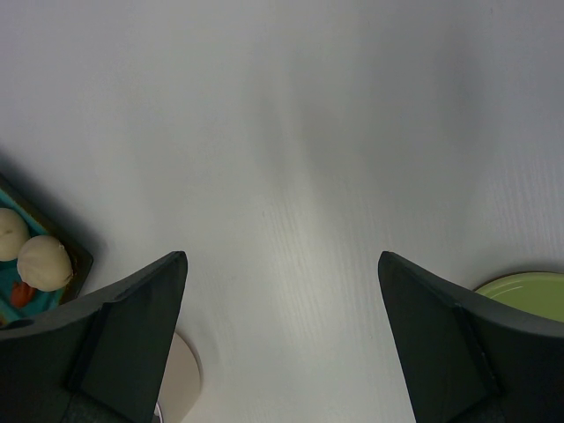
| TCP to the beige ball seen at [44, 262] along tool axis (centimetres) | 10.1 |
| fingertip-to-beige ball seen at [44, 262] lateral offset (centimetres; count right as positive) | -23.5 |
